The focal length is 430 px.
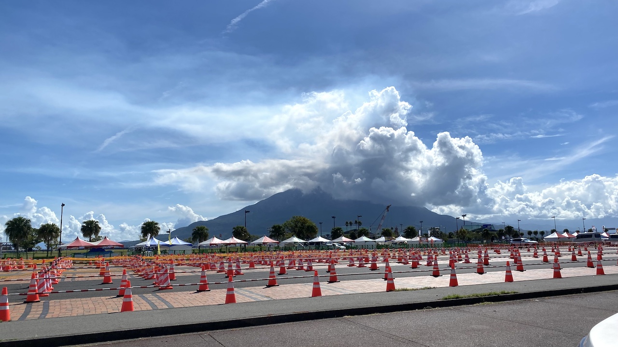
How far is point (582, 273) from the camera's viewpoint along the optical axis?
21516mm

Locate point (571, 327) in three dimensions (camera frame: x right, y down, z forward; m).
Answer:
(5.25, 3.09, 8.62)

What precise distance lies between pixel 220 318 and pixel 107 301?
6.11 m

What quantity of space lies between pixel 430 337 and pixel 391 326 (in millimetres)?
1248

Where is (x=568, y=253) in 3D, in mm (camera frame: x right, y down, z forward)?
(26243, 8114, 43531)

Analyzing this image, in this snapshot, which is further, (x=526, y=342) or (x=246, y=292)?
(x=246, y=292)

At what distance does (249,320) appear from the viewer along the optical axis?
9.52m

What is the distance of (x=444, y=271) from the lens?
23328 millimetres

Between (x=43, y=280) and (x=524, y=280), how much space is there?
1841cm

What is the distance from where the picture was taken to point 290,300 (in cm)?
1240

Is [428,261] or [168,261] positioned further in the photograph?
[168,261]

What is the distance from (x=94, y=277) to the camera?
24656 mm

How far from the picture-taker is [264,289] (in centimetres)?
1620

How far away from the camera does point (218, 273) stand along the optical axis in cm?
2495

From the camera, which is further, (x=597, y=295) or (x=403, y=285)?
(x=403, y=285)

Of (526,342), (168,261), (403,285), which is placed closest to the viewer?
(526,342)

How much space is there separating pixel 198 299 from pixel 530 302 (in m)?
9.96

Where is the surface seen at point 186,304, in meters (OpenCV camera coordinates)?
(-3.57, 3.83, 12.59)

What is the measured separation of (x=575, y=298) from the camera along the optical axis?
43.1ft

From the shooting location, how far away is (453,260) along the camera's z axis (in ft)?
64.6

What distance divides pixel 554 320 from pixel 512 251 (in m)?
36.2

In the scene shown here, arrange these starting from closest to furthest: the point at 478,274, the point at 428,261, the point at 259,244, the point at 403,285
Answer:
the point at 403,285, the point at 478,274, the point at 428,261, the point at 259,244

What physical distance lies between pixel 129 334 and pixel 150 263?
26.4 m
